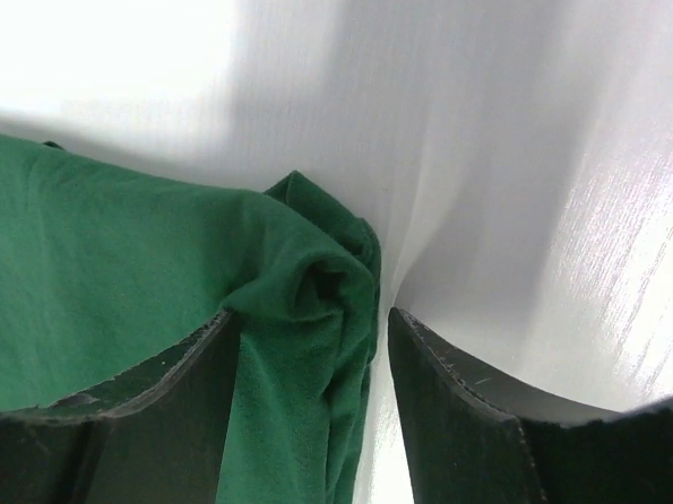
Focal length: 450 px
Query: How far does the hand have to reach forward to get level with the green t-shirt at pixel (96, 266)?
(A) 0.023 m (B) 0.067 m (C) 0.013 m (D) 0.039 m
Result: D
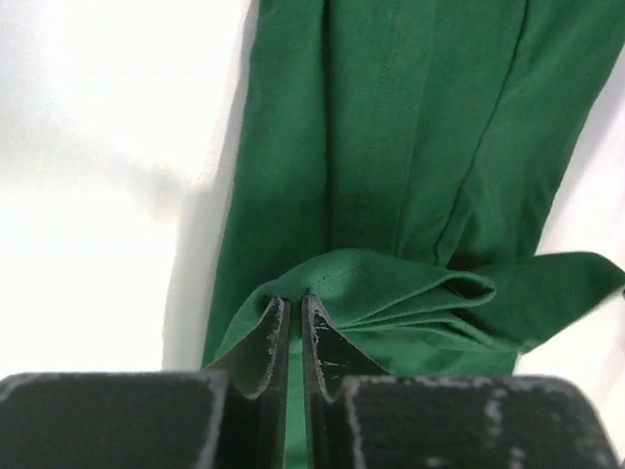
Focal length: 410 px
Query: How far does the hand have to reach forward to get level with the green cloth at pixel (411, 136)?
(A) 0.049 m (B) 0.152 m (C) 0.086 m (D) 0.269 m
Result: C
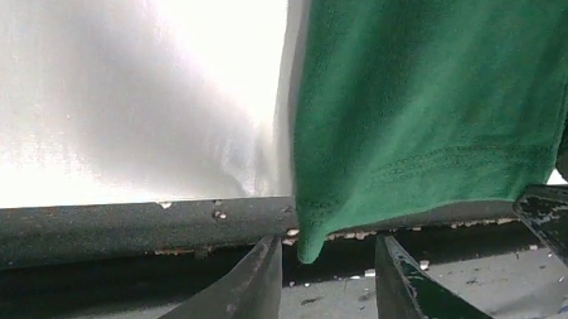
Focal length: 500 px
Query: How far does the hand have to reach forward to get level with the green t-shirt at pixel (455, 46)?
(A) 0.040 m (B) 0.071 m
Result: A
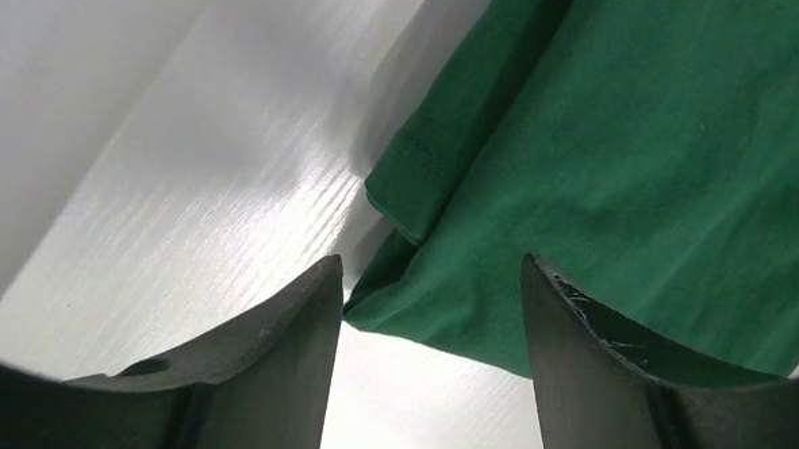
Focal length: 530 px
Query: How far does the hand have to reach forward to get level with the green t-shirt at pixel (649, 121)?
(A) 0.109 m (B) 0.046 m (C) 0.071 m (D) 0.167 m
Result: C
